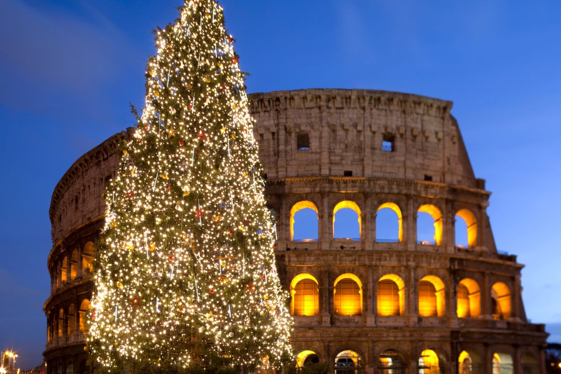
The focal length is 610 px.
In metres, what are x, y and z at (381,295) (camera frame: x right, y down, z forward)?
(5.67, 6.09, 34.22)

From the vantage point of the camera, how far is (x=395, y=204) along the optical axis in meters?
34.2

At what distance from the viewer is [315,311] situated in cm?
3331

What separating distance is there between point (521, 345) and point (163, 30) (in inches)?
1069

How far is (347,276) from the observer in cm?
3316

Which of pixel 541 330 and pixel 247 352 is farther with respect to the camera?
pixel 541 330

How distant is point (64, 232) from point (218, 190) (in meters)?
29.1

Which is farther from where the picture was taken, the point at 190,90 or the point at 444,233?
the point at 444,233

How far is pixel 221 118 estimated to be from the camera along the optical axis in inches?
765

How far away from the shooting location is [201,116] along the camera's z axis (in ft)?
62.8

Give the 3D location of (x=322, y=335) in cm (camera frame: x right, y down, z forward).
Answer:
(218, 777, 3170)

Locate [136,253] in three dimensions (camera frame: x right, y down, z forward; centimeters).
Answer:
(-426, 197, 1794)

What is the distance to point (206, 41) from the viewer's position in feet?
65.1

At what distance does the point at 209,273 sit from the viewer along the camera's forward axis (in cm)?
1855

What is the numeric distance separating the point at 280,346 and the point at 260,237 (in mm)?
3550

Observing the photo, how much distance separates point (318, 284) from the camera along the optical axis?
32562mm

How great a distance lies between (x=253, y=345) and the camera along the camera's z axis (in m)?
18.8

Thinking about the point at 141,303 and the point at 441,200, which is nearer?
the point at 141,303

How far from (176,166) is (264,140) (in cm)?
1664

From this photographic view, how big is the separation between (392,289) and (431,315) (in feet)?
8.89

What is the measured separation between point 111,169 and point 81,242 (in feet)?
17.9
